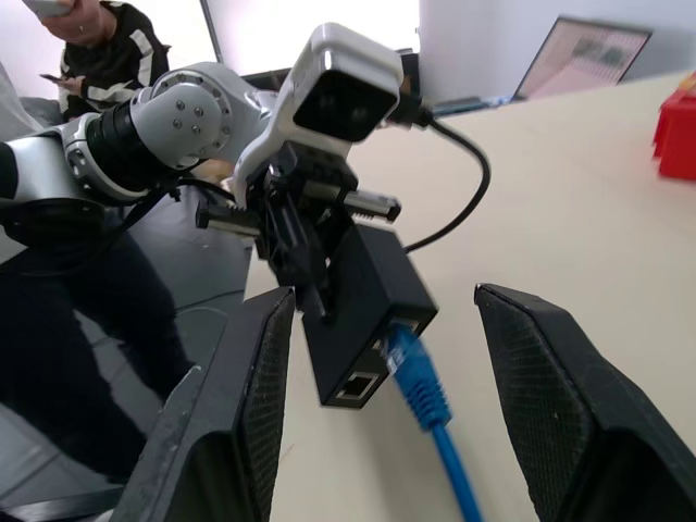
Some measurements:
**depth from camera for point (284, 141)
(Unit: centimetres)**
roughly 21.0 centimetres

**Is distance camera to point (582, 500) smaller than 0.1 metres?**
yes

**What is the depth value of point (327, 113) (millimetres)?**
roughly 191 millimetres

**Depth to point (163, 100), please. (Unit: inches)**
roughly 10.4 inches

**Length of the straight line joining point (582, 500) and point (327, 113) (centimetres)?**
roughly 16.8 centimetres

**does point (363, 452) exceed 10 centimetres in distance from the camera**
yes

